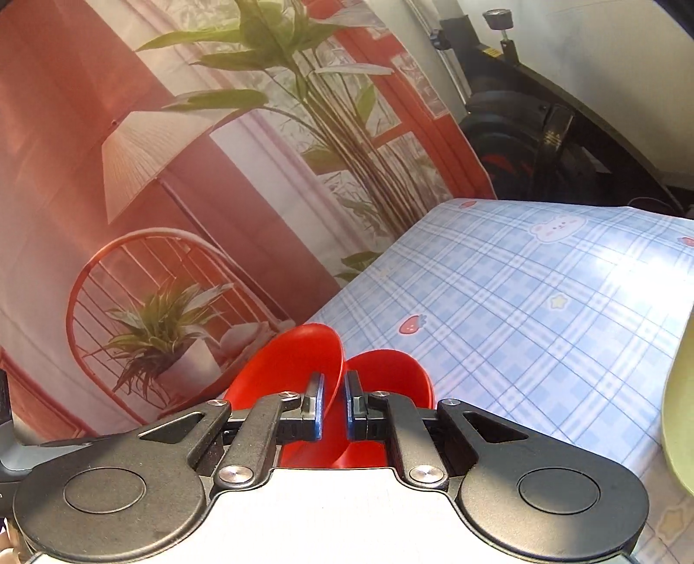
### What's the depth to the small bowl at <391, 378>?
Depth: 8.1 inches.

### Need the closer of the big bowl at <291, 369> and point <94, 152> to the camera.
The big bowl at <291, 369>, it seems.

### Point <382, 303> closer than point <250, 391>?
no

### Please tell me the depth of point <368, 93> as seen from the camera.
About 18.7 inches.

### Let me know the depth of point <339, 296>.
Point <339, 296> sits about 18.4 inches away.

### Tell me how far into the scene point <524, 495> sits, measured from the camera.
Point <524, 495> sits about 1.8 inches away.

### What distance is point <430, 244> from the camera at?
Its depth is about 15.7 inches.

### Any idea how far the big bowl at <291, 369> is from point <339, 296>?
10.8 inches or so.

